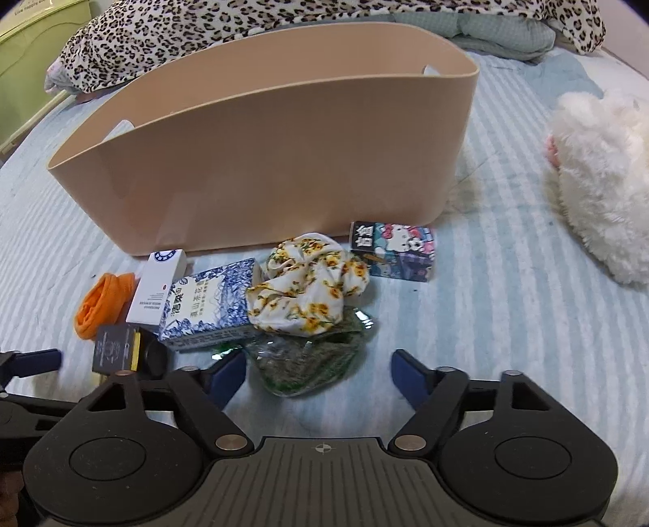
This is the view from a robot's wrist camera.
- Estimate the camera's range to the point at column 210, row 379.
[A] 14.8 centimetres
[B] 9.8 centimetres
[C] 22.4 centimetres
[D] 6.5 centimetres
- B
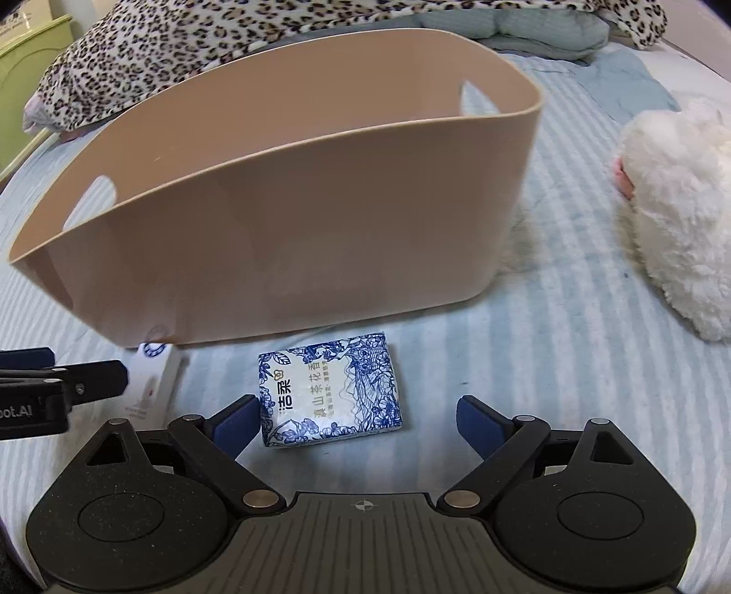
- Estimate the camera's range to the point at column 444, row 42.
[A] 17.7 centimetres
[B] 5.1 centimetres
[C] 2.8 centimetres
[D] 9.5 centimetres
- A
